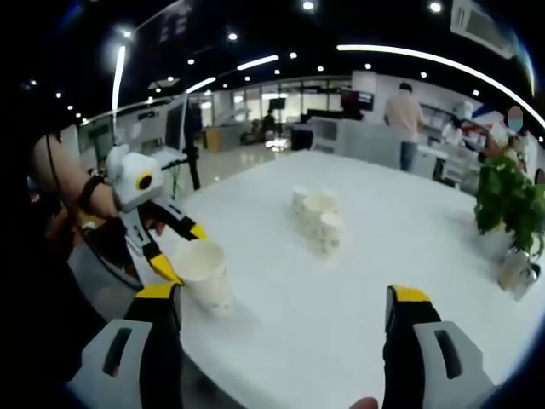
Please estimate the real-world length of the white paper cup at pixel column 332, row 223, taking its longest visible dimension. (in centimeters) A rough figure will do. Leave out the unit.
8
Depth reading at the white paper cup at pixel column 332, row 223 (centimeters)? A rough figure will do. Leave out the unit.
33
